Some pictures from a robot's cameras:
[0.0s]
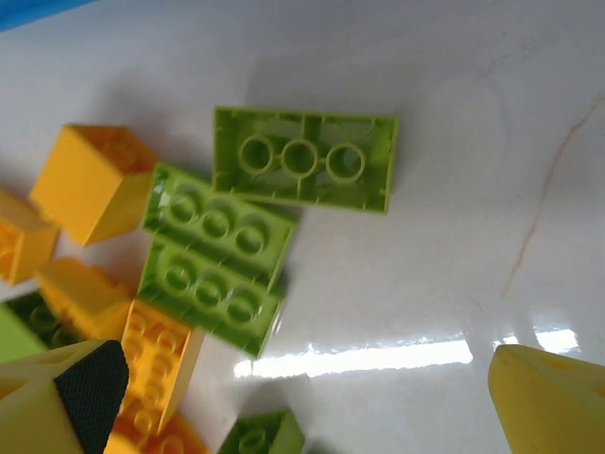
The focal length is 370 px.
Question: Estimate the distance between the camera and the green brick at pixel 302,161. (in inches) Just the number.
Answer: 5.4

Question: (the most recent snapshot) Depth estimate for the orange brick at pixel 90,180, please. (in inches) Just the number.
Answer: 5.5

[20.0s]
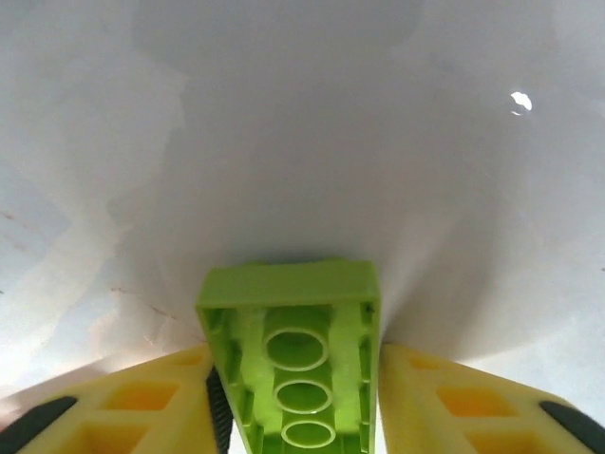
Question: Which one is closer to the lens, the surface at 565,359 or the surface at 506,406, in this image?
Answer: surface at 506,406

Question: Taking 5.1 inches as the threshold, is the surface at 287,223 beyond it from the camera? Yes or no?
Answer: No

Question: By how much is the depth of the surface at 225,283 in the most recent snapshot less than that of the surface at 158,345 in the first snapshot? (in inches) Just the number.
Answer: 3.8

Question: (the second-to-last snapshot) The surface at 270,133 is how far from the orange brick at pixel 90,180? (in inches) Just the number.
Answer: 2.8

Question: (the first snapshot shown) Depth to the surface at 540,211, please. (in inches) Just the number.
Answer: 5.1

